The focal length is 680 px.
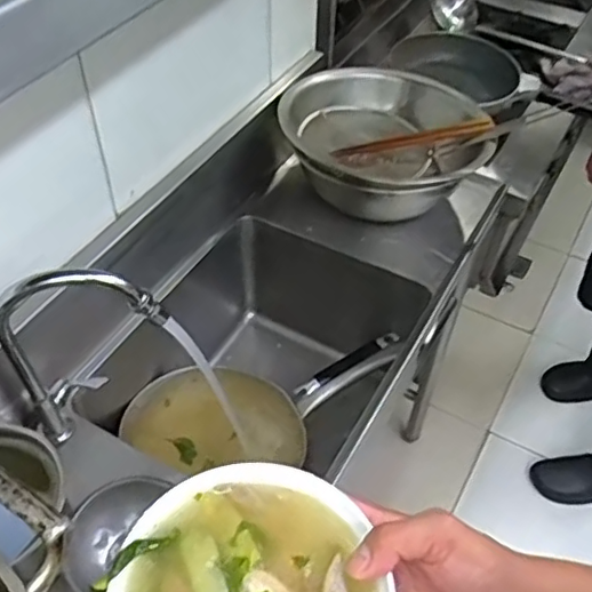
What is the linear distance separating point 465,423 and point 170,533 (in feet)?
5.541

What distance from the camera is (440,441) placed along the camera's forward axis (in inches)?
81.03

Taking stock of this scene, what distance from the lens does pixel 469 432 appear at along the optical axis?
2018 millimetres

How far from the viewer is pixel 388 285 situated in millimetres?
1143

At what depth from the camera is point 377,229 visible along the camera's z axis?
1.162 meters

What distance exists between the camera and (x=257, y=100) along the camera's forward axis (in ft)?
3.816

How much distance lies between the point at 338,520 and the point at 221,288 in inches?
36.31

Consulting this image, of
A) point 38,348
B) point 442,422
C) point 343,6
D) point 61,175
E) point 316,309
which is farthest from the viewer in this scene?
point 442,422

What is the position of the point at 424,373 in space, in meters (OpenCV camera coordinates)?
(0.329, 0.198, 1.747)

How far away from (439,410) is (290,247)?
3.342ft

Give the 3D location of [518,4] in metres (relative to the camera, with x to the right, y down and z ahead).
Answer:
(0.650, -0.854, 2.021)

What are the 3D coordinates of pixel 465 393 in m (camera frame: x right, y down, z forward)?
(0.500, 0.288, 2.010)

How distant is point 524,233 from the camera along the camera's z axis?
1.730 meters

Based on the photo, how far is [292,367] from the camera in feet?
4.342

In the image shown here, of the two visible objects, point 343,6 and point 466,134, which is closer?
point 466,134

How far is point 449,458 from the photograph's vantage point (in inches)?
81.54

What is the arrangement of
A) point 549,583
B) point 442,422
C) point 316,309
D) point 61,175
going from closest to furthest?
1. point 549,583
2. point 61,175
3. point 316,309
4. point 442,422

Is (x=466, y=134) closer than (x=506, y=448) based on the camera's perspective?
Yes

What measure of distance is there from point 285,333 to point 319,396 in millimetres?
218

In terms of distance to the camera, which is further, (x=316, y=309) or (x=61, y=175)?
(x=316, y=309)

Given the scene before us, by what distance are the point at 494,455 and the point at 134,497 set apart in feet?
4.443

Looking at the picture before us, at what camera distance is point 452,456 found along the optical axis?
2.069 metres

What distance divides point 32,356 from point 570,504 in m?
1.488
